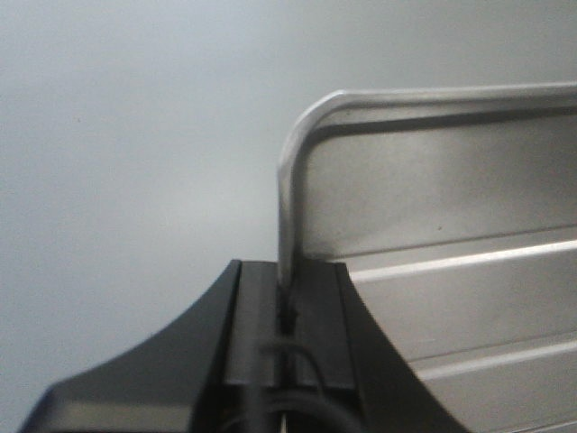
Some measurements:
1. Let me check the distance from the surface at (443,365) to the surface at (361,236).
6.3 centimetres.
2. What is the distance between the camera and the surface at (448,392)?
16.7 centimetres.
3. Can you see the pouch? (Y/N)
N.
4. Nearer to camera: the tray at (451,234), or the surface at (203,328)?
The surface at (203,328).
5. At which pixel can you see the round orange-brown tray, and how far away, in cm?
Not found.
